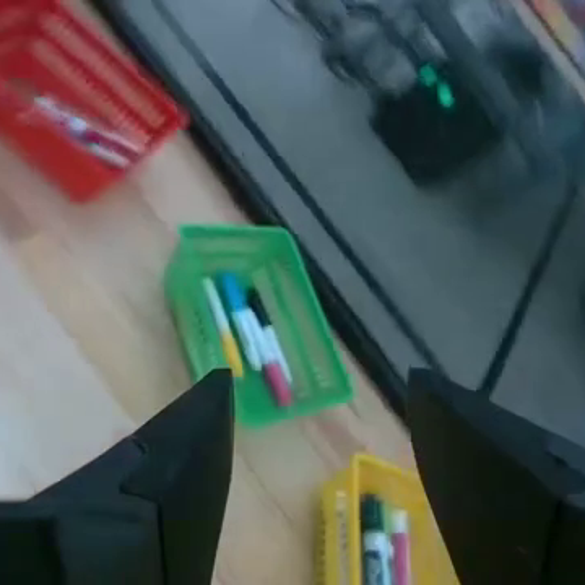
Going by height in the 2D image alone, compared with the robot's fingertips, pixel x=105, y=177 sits higher.
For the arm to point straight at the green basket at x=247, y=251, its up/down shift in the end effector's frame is 0.067 m down.
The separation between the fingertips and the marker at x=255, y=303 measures 0.344 m.
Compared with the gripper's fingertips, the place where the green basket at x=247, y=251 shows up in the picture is higher.
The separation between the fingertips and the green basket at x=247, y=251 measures 0.342 m.
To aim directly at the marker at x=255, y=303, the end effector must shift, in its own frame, down.
